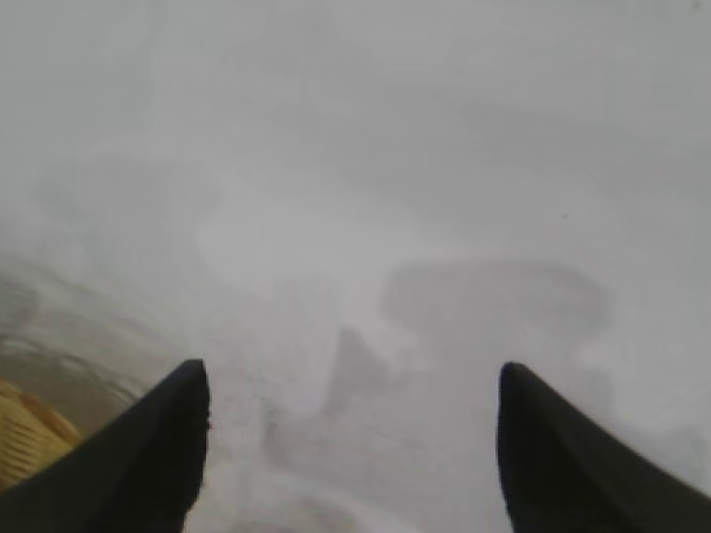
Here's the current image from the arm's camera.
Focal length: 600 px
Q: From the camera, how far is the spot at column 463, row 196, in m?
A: 0.240 meters
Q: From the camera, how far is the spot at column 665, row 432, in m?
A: 0.210 meters
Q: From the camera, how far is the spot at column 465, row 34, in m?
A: 0.253 meters
